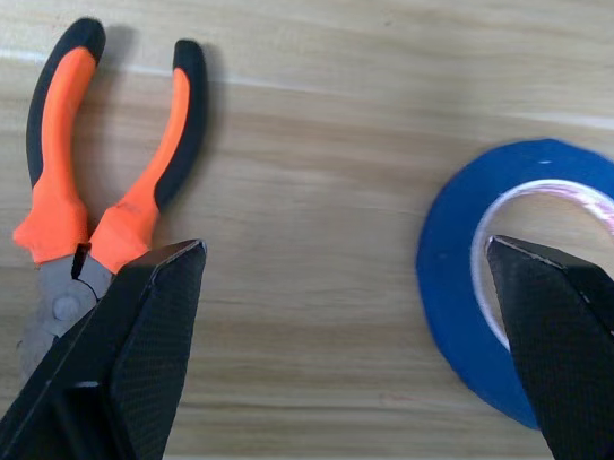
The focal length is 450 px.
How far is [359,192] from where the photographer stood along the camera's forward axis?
0.573 ft

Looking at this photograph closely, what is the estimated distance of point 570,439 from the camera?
73 mm

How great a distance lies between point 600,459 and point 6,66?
0.679 feet

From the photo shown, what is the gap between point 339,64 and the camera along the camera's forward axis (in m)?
0.19

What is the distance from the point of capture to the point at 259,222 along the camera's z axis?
0.536ft

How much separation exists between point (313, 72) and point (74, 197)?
4.15 inches

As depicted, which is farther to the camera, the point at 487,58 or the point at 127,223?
the point at 487,58

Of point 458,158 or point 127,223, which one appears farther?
point 458,158

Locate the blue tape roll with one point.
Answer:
(472, 296)

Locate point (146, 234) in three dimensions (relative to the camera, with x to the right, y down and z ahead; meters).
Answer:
(-0.052, 0.001, 0.143)

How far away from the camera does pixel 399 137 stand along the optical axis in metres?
0.18

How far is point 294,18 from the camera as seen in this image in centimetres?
19.1

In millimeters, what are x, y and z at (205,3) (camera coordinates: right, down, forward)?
(-43, -96, 185)

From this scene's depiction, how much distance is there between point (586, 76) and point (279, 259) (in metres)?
0.17

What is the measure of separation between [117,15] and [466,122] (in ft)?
0.50

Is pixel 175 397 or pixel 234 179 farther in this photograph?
pixel 234 179

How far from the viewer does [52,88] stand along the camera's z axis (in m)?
0.15

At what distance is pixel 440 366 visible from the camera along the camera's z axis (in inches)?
6.38
